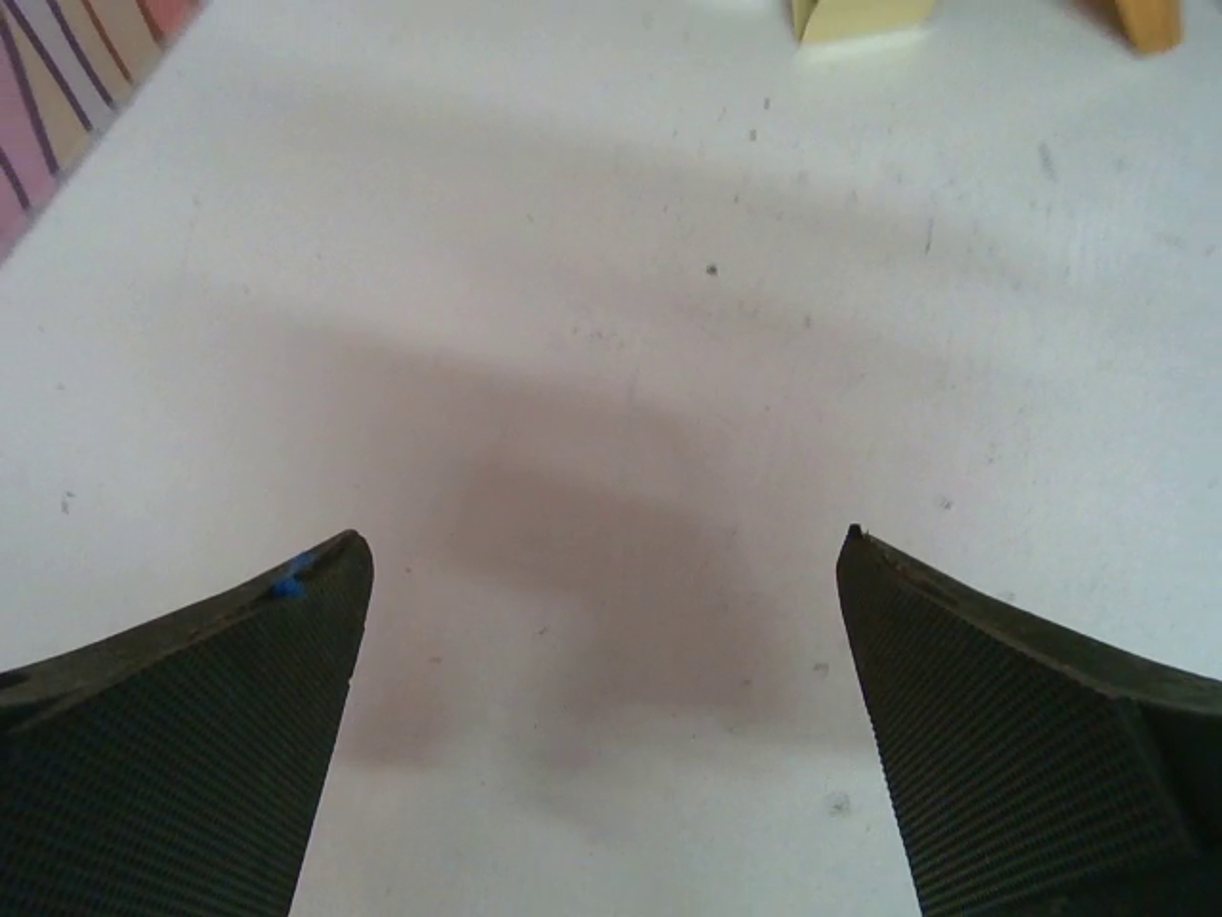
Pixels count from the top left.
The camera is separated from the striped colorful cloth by 0.294 m.
